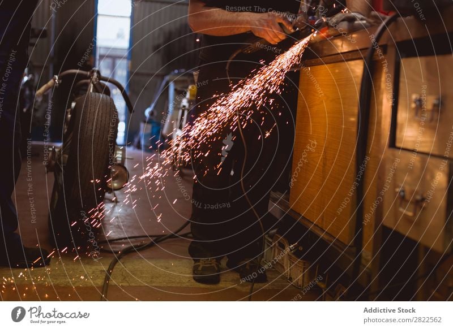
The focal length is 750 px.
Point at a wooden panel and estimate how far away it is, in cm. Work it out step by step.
Position in the image: (332, 150)
Edges: (332, 63), (339, 239)
Apparent size = √((339 − 332)² + (239 − 63)²) = 176 px
True size ≈ 62.5 cm
Depth = focal length × true size ÷ apparent size = 750 × 62.5 ÷ 176 = 266.3 cm
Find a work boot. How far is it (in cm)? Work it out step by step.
Position in the image: (251, 271)
Edges: (234, 266), (266, 278)
Apparent size = √((266 − 234)² + (278 − 266)²) = 34 px
True size ≈ 13.6 cm
Depth = focal length × true size ÷ apparent size = 750 × 13.6 ÷ 34 = 300.0 cm
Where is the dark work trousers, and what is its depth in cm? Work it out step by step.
Position in the image: (258, 175)
Edges: (227, 265), (255, 61)
Apparent size = √((255 − 227)² + (265 − 61)²) = 206 px
True size ≈ 83.1 cm
Depth = focal length × true size ÷ apparent size = 750 × 83.1 ÷ 206 = 302.5 cm
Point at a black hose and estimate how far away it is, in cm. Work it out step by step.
Position in the image: (363, 140)
Edges: (354, 280), (386, 18)
Apparent size = √((386 − 354)² + (280 − 18)²) = 264 px
True size ≈ 82.8 cm
Depth = focal length × true size ÷ apparent size = 750 × 82.8 ÷ 264 = 235.2 cm
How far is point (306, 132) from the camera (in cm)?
285.7
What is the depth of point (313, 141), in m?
2.771
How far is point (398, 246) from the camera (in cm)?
240.6
